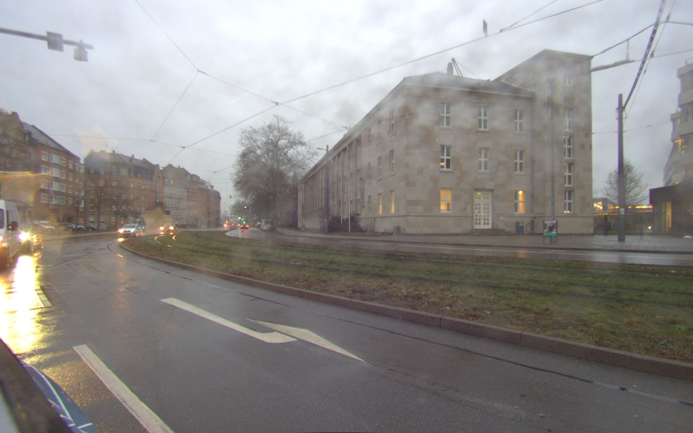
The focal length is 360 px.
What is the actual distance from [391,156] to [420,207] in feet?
19.6

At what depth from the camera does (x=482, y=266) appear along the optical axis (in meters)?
11.0

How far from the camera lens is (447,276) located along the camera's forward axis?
29.8 ft

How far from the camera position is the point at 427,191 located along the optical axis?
29491 millimetres

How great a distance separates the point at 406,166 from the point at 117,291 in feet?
79.2

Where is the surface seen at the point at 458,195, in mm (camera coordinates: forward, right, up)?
(30163, 9837, 1588)

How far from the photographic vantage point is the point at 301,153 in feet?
182

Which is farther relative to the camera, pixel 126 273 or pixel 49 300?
pixel 126 273

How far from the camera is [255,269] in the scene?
10415 millimetres

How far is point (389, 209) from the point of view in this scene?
107 ft

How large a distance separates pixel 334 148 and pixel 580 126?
30843 millimetres

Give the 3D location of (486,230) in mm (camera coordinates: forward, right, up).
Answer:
(29656, 11968, -1218)

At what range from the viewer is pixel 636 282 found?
25.8 ft

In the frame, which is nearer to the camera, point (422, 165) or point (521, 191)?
point (422, 165)

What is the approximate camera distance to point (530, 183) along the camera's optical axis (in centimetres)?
3188

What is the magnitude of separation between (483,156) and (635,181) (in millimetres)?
56953

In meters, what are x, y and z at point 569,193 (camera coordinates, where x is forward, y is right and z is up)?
(31.35, 19.84, 1.85)

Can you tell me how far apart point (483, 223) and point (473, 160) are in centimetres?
530

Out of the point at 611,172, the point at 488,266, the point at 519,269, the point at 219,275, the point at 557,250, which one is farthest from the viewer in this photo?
the point at 611,172

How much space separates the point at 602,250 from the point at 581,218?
58.8 feet

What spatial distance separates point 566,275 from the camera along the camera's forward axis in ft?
30.0

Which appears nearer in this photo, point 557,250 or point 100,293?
point 100,293

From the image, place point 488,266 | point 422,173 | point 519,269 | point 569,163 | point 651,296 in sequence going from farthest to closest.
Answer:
point 569,163 → point 422,173 → point 488,266 → point 519,269 → point 651,296
